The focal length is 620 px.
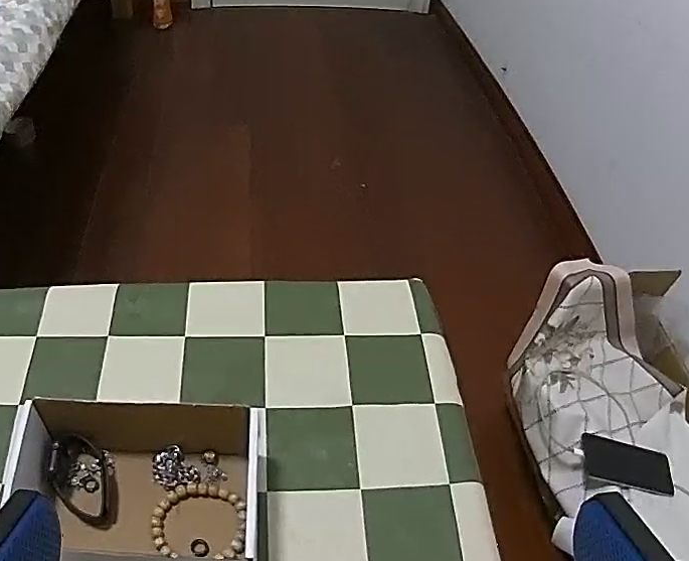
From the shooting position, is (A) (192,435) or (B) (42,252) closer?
(A) (192,435)

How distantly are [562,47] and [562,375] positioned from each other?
879 millimetres

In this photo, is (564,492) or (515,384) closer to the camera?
(564,492)

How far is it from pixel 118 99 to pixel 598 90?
1.294 m

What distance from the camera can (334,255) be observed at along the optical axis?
4.261 feet

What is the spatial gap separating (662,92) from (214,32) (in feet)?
5.140

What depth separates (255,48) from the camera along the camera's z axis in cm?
195.9

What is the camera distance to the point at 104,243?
125.5cm

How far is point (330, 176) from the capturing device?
1487mm

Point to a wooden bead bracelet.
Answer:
(200,519)

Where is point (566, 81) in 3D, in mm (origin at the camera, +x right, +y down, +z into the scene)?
(530, -477, 1360)

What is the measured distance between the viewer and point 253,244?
129.5cm

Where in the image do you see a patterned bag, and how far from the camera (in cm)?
(592, 381), 87.7 cm

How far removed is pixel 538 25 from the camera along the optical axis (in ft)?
4.818

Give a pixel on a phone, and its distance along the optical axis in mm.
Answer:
[628,463], 773 mm

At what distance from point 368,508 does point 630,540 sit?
39.8 cm

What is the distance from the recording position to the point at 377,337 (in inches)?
23.06

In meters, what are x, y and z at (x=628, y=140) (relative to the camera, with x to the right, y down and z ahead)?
(0.563, -0.283, 1.123)

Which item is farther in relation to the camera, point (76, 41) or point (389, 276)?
point (76, 41)

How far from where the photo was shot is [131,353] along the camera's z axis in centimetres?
54.4
